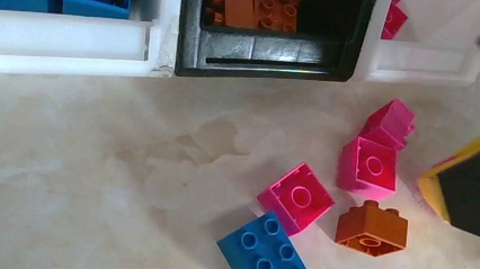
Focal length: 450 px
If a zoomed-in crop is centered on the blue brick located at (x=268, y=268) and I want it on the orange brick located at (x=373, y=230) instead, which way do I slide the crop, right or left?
Right.
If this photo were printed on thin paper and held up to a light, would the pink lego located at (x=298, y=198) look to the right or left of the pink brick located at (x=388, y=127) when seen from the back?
Right.
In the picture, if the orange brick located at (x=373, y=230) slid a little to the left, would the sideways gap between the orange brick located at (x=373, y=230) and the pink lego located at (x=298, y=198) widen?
No.
